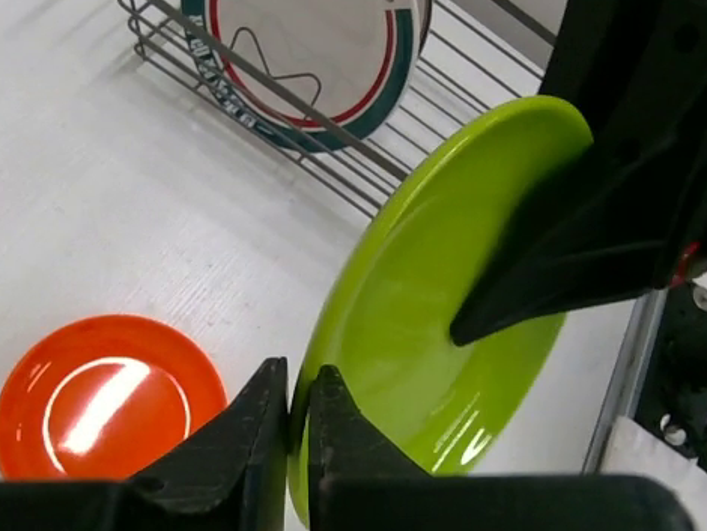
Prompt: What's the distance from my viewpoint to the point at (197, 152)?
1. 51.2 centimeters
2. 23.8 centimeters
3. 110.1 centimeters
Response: 1

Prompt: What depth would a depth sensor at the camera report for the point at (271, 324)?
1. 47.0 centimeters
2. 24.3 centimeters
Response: 1

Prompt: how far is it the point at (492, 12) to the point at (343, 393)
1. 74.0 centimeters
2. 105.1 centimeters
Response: 1

